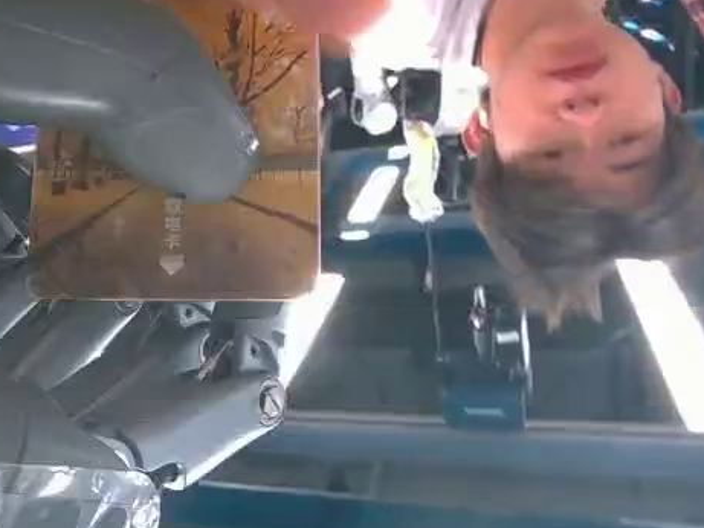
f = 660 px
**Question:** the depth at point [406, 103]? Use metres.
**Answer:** 2.025 metres

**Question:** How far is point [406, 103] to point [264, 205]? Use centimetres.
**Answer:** 197.0 centimetres

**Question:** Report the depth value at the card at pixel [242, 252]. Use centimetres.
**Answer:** 12.0 centimetres

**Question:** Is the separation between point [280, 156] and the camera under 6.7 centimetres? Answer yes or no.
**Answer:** No

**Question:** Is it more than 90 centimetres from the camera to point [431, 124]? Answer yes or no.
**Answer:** Yes

